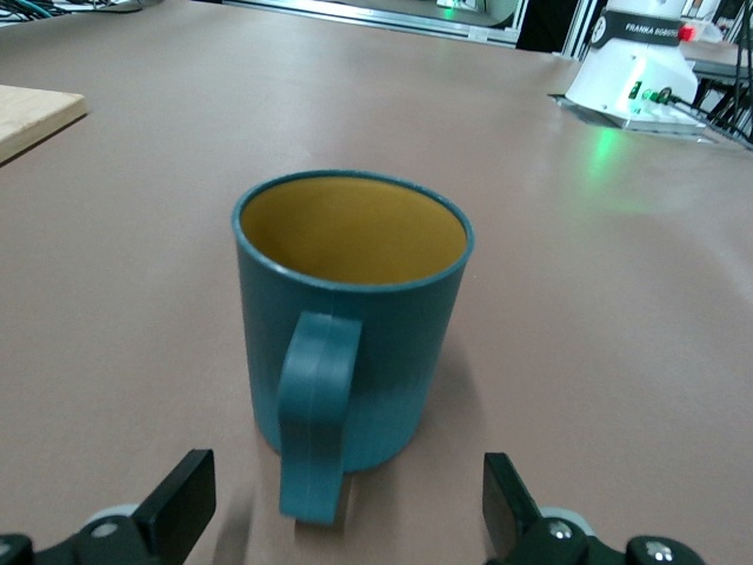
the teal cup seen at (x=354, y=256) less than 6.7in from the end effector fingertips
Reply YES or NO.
YES.

